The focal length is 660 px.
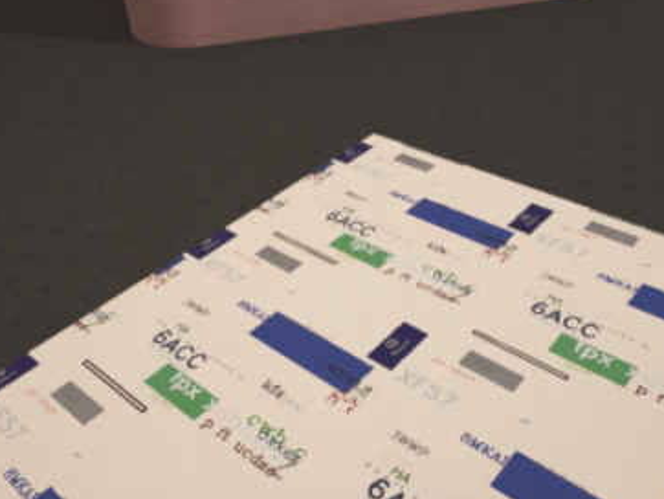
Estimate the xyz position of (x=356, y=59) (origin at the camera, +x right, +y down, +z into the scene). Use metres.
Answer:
(0.010, -0.081, 0.289)

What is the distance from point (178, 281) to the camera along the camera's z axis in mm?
173

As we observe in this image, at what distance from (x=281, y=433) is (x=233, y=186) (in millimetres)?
99

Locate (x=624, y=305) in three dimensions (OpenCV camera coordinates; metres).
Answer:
(0.070, 0.014, 0.162)

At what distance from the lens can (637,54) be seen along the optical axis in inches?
11.15

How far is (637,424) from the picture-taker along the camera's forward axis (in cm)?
13.4

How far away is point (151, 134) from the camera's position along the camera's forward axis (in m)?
0.240

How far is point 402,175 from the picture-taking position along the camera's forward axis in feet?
0.696

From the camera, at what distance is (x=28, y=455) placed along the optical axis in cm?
13.0

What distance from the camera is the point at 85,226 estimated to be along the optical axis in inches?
7.66

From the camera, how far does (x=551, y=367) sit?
0.480 ft

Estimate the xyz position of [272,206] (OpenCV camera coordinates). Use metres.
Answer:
(-0.018, -0.013, 0.200)

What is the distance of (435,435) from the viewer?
0.434 feet
